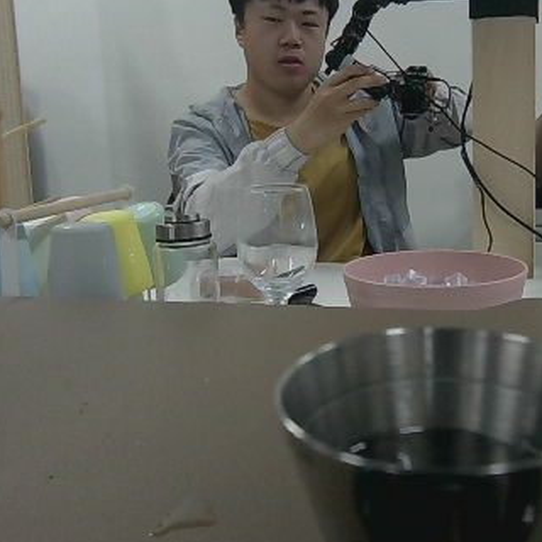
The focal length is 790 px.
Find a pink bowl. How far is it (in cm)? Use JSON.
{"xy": [366, 288], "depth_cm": 77.1}
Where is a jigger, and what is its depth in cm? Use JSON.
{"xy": [431, 407], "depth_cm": 25.2}
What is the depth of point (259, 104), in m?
1.492
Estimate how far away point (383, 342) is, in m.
0.262
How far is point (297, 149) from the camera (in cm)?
127.2
